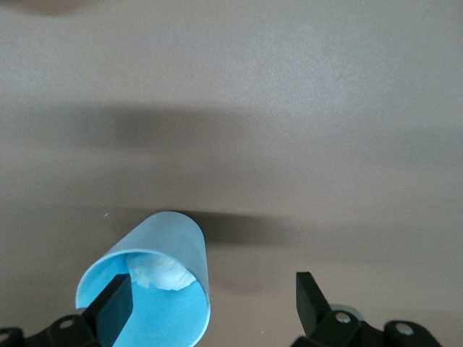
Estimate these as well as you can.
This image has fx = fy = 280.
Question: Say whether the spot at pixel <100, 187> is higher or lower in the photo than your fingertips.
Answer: higher

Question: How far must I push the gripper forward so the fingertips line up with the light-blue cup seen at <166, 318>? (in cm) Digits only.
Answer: 2.5

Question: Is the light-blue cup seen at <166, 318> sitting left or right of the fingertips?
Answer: left

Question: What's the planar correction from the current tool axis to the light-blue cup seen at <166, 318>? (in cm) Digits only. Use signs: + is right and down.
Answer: -3.5, 4.4

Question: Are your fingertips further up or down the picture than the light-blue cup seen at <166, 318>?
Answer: up

